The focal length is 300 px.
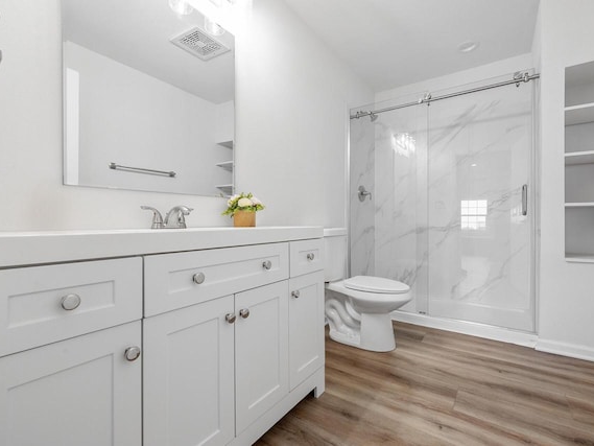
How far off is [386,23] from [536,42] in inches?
47.6

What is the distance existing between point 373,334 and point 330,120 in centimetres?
183

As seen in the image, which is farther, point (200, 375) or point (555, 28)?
point (555, 28)

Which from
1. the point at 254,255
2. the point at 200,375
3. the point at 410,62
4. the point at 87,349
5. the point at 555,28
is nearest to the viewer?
the point at 87,349

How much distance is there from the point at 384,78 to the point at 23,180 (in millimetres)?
3141

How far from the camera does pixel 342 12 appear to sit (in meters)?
2.19

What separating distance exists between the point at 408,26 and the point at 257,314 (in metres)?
2.44

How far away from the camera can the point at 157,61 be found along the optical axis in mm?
1421

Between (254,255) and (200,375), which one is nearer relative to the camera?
(200,375)

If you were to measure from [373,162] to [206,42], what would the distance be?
2.00 m

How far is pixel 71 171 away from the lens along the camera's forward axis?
1.13m

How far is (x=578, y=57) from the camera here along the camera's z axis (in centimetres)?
193

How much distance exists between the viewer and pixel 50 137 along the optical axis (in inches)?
42.5

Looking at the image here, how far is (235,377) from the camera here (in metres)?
1.06

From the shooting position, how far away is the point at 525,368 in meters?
1.81

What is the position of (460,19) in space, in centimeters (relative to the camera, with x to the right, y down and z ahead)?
(124, -153, 222)

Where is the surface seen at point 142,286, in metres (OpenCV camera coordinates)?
(-0.41, 0.17, 0.81)

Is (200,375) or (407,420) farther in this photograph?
(407,420)

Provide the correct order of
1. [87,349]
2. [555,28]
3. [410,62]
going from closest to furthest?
1. [87,349]
2. [555,28]
3. [410,62]

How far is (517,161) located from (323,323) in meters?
2.20

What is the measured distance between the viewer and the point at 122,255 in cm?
77

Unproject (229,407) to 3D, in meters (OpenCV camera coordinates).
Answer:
(-0.23, 0.63, 1.04)

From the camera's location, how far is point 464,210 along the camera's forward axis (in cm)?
266
